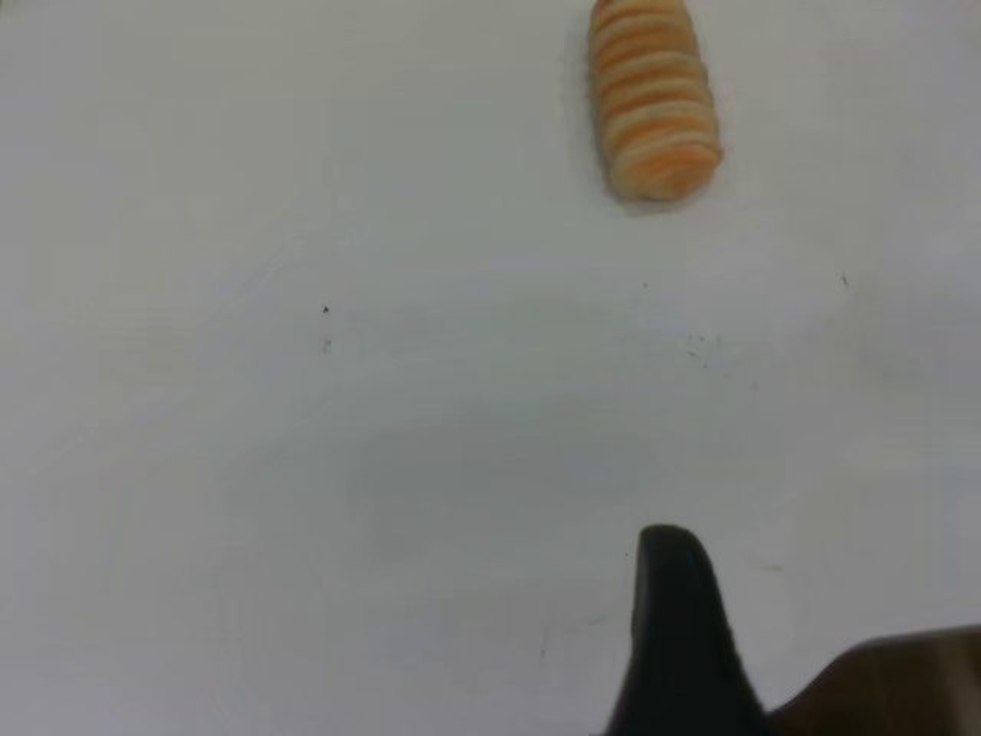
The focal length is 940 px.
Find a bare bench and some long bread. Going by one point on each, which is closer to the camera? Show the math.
Bare bench: pixel (383, 462), depth ≈ 45.7 cm
Long bread: pixel (655, 100), depth ≈ 50.6 cm
Comparison: 45.7 < 50.6
Closer to the camera: bare bench
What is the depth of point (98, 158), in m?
0.551
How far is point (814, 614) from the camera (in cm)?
41.7
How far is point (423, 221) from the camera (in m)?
0.522
